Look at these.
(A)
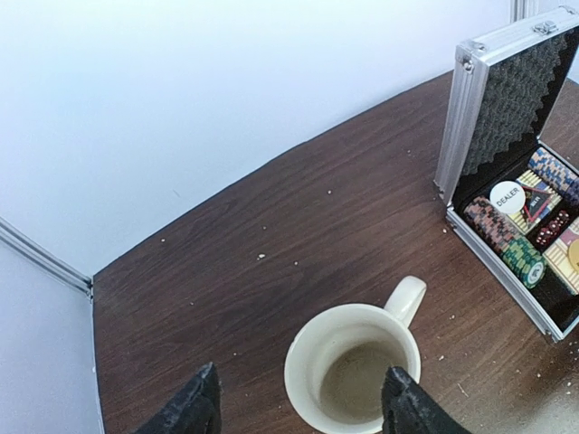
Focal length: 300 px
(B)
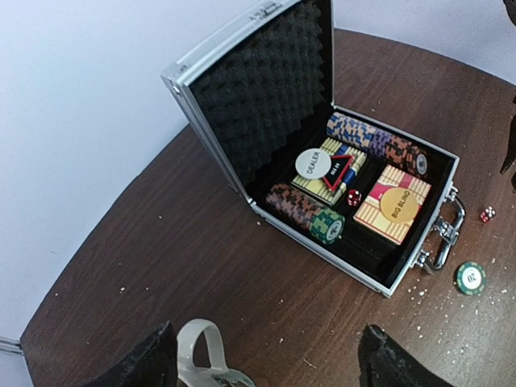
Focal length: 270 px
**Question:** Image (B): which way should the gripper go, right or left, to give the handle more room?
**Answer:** left

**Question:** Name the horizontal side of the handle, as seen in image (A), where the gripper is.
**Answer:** left

